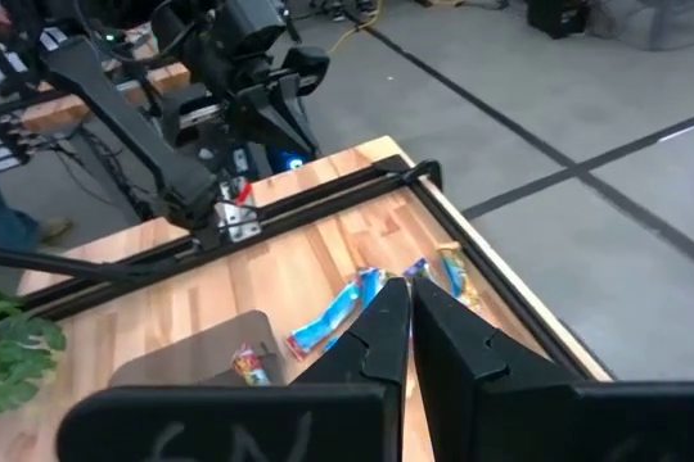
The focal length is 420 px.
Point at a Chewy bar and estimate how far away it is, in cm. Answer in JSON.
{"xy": [306, 338], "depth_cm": 55.9}
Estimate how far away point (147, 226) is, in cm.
82.3
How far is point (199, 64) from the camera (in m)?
0.386
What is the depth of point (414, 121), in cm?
264.5
